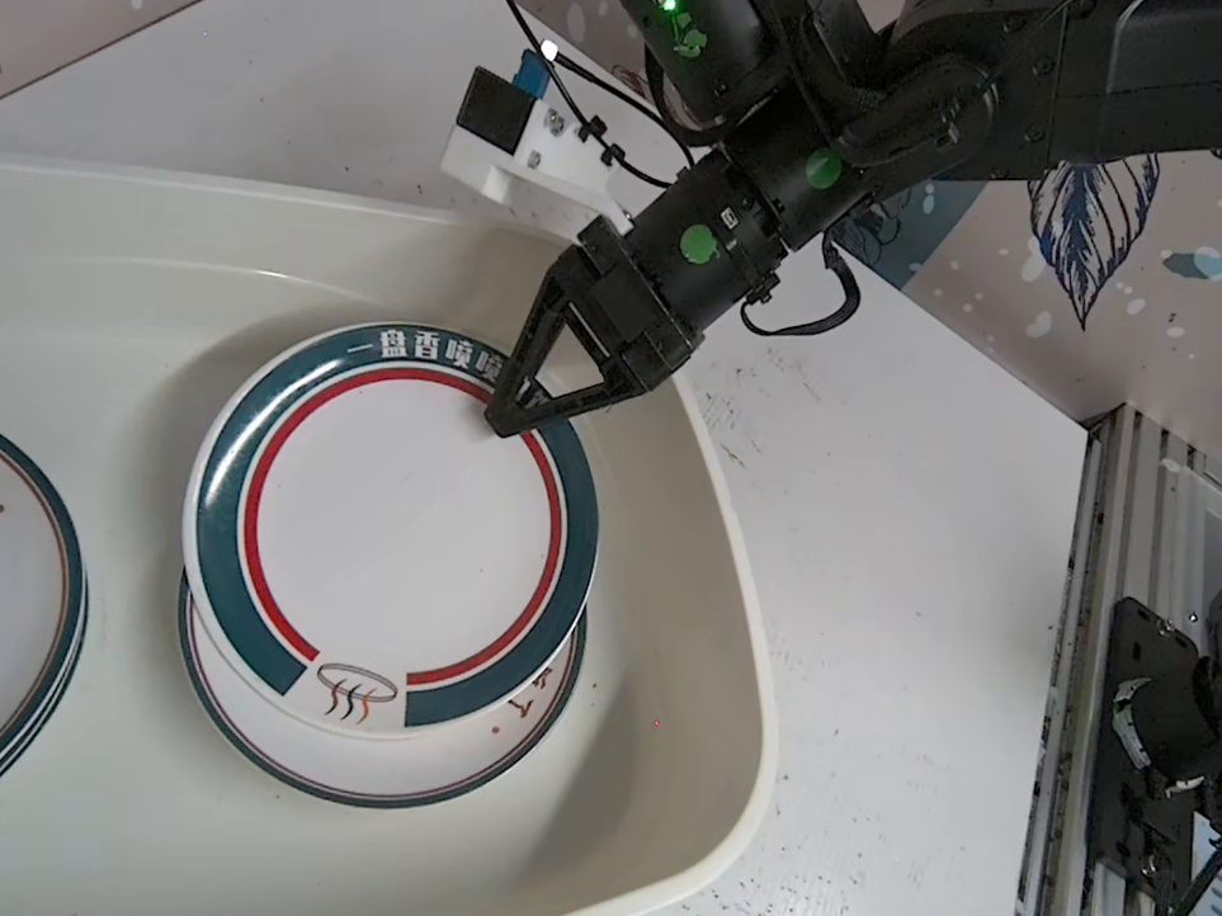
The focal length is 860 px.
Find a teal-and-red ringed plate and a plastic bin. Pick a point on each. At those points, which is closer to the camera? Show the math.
Teal-and-red ringed plate: pixel (396, 544), depth ≈ 41.4 cm
Plastic bin: pixel (114, 900), depth ≈ 32.6 cm
Depths: 32.6 < 41.4
Answer: plastic bin
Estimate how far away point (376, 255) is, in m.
0.434
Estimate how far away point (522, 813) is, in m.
0.400
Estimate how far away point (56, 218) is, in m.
0.371
